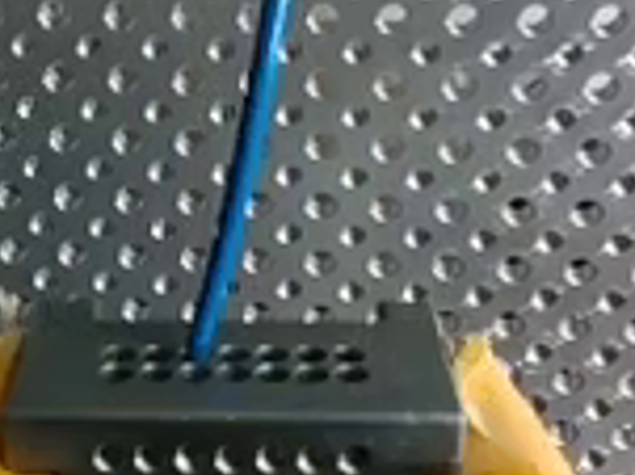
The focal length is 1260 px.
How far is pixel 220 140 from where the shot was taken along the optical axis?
384 millimetres

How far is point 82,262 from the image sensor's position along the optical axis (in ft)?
1.326

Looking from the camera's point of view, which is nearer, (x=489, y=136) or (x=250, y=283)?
(x=489, y=136)

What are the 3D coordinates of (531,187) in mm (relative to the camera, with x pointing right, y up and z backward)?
(64, 15, -387)

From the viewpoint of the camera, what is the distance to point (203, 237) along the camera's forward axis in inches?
15.70

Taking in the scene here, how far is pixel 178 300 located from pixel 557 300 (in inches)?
4.72

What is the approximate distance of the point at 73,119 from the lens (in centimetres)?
38.2

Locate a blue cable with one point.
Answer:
(275,23)

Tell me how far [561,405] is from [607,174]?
0.273 ft

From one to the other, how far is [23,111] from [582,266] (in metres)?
0.179

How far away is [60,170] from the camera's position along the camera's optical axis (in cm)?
39.0

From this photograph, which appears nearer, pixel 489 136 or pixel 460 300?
pixel 489 136

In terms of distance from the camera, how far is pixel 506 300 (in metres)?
0.405

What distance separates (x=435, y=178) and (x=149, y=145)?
8.8cm

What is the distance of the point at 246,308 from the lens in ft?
1.348

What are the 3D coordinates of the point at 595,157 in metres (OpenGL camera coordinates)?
(0.082, 0.024, -0.382)

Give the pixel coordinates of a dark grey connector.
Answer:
(233, 376)

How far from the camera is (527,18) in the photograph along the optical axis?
364 mm
